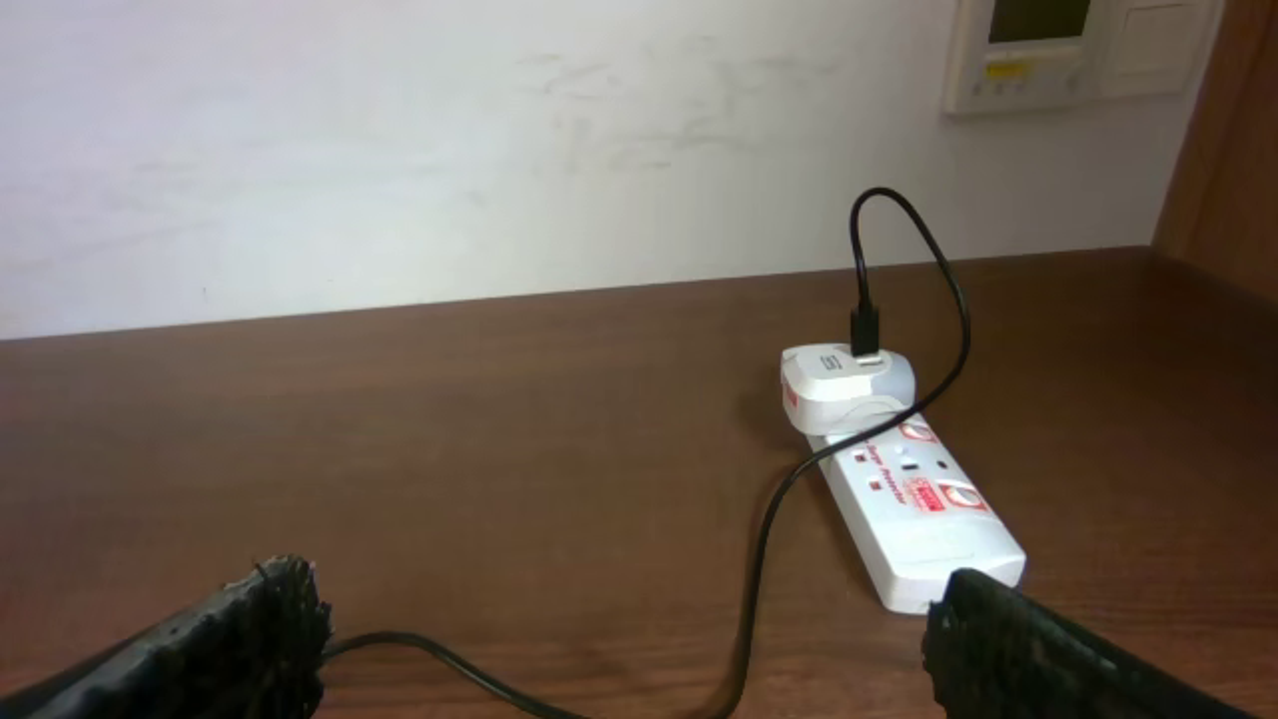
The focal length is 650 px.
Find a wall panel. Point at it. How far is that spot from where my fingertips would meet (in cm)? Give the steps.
Where the fingertips would meet: at (631, 596), depth ≈ 9.5 cm
Wall panel: at (1049, 48), depth ≈ 53.6 cm
Ahead = object depth - fingertip depth = 53.6 - 9.5 = 44.1 cm
Right of the fingertips ≈ 34.8 cm
Down from the fingertips ≈ -29.3 cm
Distance = √(ahead² + right² + down²) = √(44.1² + 34.8² + (-29.3)²) = 63.4 cm
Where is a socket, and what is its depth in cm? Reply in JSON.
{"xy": [919, 508], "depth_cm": 30.7}
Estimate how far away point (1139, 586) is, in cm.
29.2
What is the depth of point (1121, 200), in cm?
62.0
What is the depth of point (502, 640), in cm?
28.8
